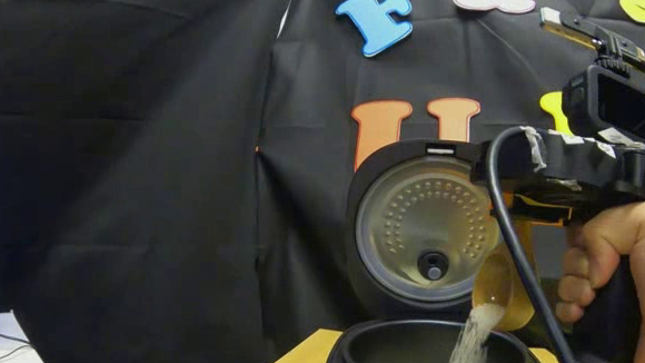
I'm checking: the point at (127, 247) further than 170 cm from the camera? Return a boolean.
False
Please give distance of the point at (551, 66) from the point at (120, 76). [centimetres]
100.4
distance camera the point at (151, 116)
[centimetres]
79.7
